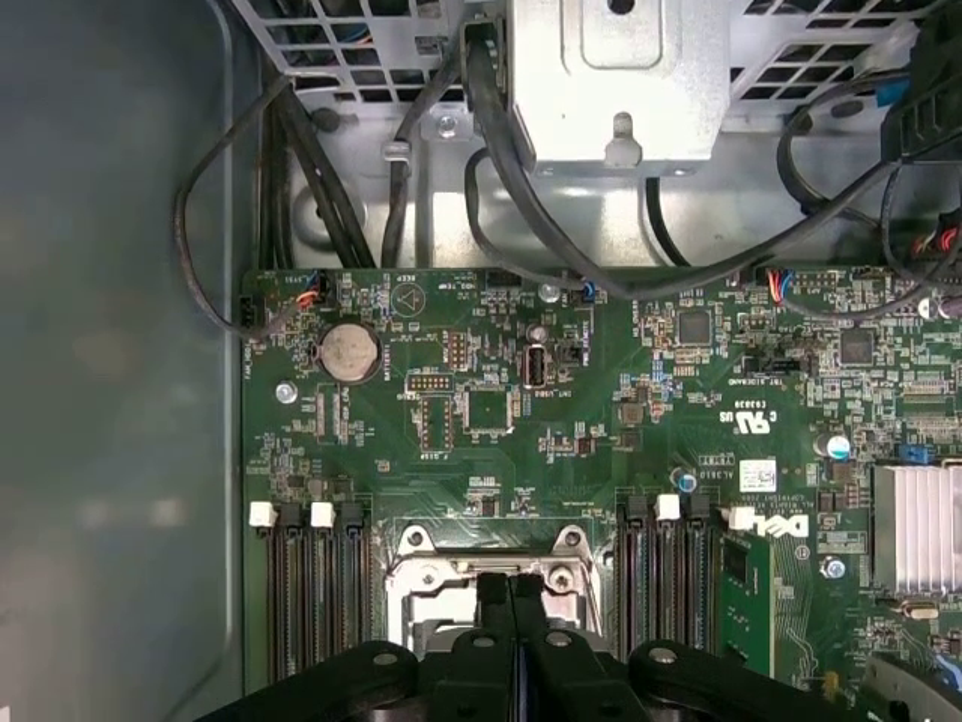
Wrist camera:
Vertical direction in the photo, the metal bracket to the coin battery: down.
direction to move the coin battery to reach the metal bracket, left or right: right
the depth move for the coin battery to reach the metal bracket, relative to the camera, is closer
